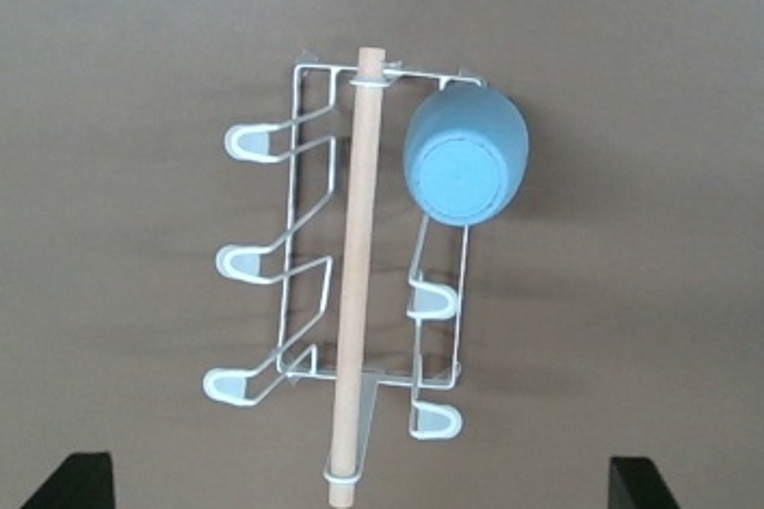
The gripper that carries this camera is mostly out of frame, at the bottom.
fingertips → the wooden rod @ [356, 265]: 277 mm
